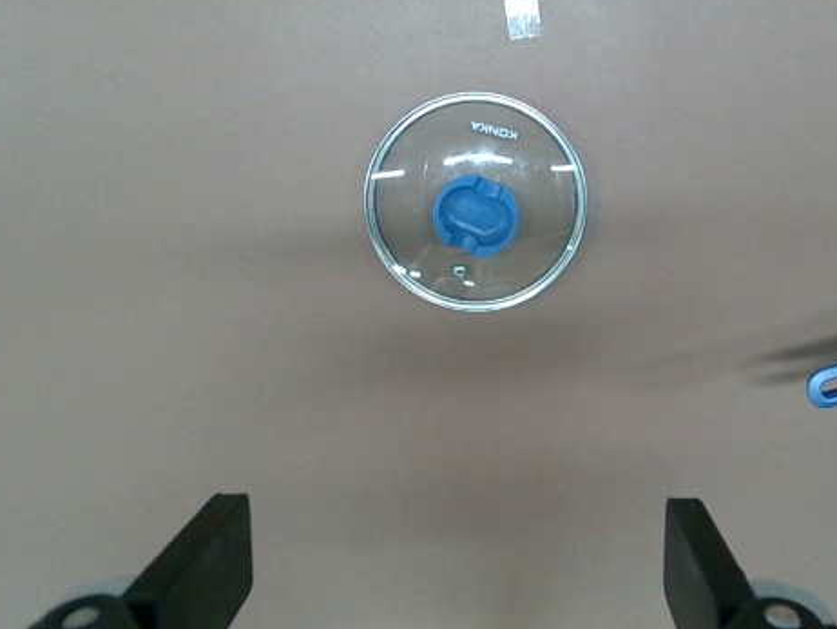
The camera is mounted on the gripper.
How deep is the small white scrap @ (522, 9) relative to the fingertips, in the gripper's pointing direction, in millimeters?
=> 378 mm
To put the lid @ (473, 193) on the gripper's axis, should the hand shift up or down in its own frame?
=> up
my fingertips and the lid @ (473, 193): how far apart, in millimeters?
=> 350 mm
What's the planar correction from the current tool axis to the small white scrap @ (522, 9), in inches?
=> right: 0.9 in, up: 8.1 in
